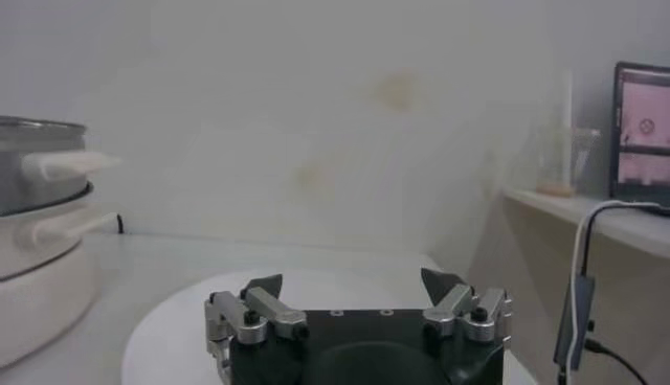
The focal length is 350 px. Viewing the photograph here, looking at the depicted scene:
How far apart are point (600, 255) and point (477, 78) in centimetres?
45.7

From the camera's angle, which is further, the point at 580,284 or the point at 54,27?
the point at 54,27

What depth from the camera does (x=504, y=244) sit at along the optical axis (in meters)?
0.734

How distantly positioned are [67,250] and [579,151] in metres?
0.790

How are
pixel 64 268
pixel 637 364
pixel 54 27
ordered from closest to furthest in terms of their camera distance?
pixel 64 268 < pixel 54 27 < pixel 637 364

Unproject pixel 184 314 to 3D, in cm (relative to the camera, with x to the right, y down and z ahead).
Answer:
(-18.0, 13.6, 40.3)

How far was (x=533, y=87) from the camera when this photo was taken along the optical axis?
2.171ft

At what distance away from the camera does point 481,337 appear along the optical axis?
147 mm

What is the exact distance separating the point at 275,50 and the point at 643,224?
0.620 meters

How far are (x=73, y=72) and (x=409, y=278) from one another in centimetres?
71.5

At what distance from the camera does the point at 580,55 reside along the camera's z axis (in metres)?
0.654

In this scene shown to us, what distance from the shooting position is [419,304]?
51.5 cm

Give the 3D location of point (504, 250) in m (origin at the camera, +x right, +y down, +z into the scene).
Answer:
(0.357, 0.111, 0.737)

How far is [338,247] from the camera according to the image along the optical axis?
0.715 m

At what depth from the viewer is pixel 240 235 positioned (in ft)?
2.285

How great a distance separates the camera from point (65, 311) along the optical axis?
0.368m

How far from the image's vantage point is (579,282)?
1.454ft

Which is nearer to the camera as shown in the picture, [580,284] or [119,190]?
[580,284]

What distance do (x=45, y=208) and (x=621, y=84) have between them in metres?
0.900

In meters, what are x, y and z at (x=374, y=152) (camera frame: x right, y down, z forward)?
(0.071, -0.091, 0.673)

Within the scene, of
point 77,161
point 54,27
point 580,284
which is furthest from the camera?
point 54,27

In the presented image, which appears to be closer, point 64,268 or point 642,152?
point 64,268

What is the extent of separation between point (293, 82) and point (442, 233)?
425 mm
